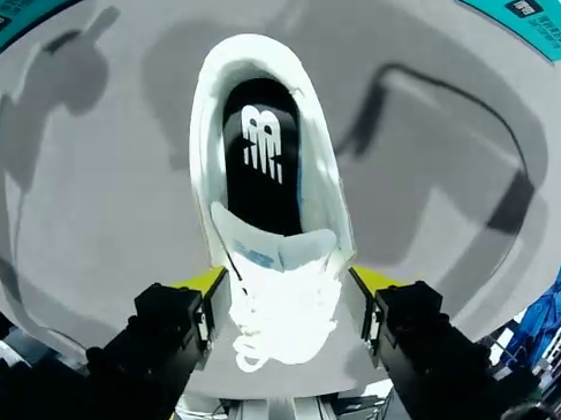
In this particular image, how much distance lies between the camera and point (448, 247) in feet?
0.849

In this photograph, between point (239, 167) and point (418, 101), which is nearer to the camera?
point (239, 167)

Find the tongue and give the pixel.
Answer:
(266,253)

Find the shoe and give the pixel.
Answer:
(318, 146)

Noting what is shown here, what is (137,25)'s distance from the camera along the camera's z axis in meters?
0.170

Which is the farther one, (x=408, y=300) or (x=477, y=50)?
(x=477, y=50)

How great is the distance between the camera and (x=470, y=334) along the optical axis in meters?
0.323

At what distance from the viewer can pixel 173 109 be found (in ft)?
0.656

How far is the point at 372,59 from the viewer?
19.6 centimetres

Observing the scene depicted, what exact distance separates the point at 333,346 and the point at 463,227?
0.757 ft

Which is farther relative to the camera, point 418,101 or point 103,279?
point 103,279

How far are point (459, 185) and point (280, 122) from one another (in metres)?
0.229

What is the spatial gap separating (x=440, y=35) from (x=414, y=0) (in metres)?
0.053

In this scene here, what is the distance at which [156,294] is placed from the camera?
77mm

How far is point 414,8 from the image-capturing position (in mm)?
177

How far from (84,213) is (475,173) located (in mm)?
478

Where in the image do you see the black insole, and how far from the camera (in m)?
(260, 159), 0.179 m

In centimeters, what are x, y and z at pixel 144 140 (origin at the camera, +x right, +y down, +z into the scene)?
(-13.3, -6.4, 20.6)

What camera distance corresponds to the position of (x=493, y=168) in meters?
0.235

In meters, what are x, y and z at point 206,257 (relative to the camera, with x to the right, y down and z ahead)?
(-0.075, 0.049, 0.239)
